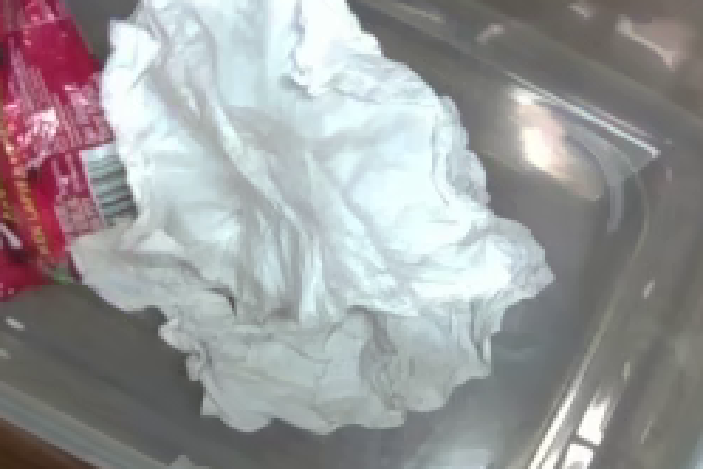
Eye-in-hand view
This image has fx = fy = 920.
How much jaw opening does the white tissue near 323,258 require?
114 mm
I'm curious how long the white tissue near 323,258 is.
163 mm
